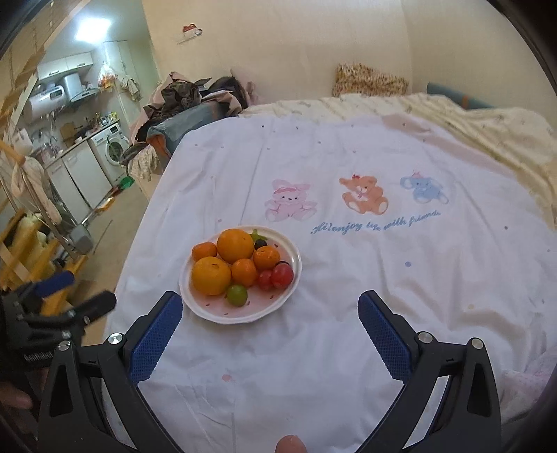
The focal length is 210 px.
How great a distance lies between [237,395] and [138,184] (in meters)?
1.044

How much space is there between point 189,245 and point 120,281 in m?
0.191

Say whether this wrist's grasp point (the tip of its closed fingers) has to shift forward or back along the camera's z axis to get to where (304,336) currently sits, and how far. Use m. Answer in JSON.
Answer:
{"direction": "forward", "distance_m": 0.122}

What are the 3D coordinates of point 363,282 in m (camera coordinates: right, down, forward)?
(0.136, 0.074, 0.288)

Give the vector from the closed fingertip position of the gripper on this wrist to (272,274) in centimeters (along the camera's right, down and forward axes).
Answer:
(0.2, 2.4, 17.6)

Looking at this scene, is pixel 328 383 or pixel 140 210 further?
pixel 140 210

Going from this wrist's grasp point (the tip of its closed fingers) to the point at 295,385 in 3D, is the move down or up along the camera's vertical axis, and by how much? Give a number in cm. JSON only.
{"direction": "down", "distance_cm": 13.7}

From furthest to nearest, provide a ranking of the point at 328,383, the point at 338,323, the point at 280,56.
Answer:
the point at 280,56 → the point at 338,323 → the point at 328,383

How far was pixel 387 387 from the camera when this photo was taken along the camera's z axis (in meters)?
0.164

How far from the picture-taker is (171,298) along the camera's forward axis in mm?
101

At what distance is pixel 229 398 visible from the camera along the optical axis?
0.190m

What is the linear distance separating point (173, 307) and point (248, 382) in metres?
0.178

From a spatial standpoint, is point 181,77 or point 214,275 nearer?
point 214,275

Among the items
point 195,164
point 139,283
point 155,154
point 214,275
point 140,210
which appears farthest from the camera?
point 140,210

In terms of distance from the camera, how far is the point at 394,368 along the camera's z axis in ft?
0.210

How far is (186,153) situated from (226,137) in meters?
0.203

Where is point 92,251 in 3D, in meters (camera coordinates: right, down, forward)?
(-1.515, 0.169, 1.362)

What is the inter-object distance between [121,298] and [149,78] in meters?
3.673

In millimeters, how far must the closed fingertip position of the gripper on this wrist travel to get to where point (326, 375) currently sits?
158

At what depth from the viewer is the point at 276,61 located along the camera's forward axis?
1.244 m

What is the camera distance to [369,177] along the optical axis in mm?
472

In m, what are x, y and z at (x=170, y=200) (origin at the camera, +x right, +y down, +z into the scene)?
(-0.247, -0.077, 0.488)

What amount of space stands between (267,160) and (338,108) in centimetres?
65.5

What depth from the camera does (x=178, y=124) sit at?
58.7 cm

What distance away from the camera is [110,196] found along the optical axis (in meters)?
2.090

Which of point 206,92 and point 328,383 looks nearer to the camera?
point 328,383

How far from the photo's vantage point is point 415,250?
0.296 metres
